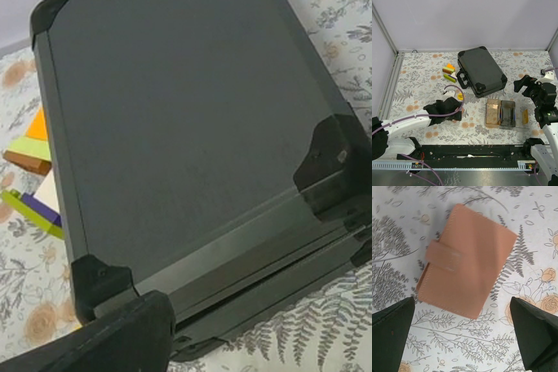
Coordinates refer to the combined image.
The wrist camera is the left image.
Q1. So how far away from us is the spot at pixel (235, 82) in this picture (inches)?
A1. 15.2

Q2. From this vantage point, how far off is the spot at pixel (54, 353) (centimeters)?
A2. 10.6

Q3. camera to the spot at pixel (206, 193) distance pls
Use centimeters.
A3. 35.2

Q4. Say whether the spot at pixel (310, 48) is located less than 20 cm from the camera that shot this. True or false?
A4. false

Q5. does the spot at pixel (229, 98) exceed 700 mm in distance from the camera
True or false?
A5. false

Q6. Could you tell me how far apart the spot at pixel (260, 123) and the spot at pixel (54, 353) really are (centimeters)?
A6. 27.0

